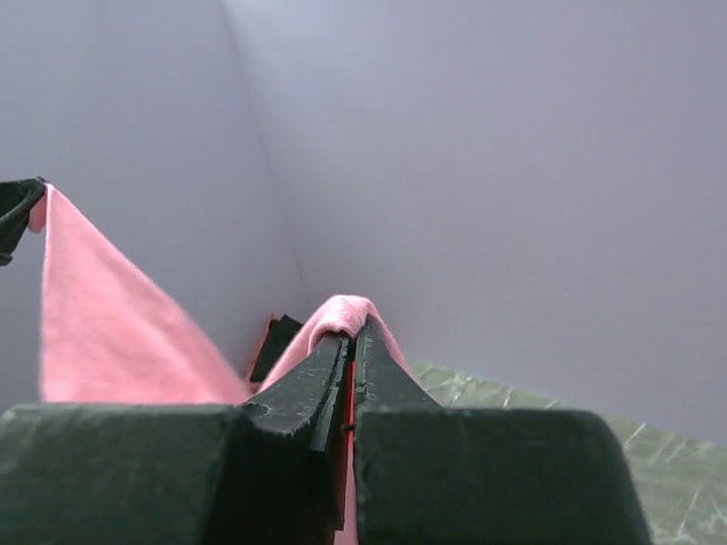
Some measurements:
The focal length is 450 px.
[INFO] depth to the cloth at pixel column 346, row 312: 14.0 centimeters
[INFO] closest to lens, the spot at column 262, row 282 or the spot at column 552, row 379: the spot at column 552, row 379
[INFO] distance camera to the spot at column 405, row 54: 74.5 centimeters
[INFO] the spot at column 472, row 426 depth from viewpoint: 3.3 centimeters
